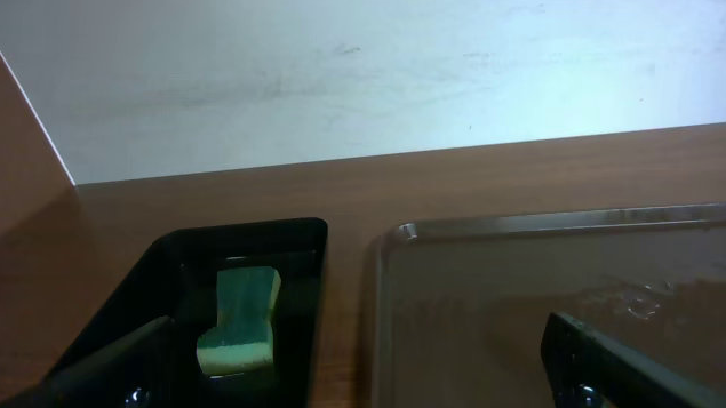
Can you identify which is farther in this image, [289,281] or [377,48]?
[377,48]

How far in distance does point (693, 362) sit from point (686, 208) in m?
0.20

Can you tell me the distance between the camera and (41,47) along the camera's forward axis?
54.5 cm

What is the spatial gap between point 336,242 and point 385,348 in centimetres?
15.5

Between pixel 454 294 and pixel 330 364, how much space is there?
4.88 inches

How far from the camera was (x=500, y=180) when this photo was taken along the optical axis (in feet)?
1.67

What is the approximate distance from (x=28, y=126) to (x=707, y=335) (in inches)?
34.24

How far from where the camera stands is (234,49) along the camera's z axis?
21.46 inches

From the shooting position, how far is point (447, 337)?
0.960 feet

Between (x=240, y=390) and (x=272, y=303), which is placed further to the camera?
(x=272, y=303)

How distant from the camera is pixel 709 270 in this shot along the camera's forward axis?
323 millimetres

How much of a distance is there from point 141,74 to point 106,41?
0.06 meters

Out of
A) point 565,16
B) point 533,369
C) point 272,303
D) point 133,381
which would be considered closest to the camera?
point 133,381

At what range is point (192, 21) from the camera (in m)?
0.53

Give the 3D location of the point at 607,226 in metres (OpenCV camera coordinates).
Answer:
(0.260, 0.024, 0.391)

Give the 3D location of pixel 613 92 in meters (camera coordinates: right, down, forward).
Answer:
(0.388, -0.174, 0.570)

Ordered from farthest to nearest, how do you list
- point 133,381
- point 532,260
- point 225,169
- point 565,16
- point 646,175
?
point 225,169, point 565,16, point 646,175, point 532,260, point 133,381

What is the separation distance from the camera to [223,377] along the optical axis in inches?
11.09

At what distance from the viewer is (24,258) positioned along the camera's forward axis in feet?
1.54

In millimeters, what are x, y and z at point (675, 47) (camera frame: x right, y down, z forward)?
(456, -229, 537)

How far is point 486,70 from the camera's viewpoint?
21.93 inches

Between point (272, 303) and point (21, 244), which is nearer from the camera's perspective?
point (272, 303)

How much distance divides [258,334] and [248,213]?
25.3cm
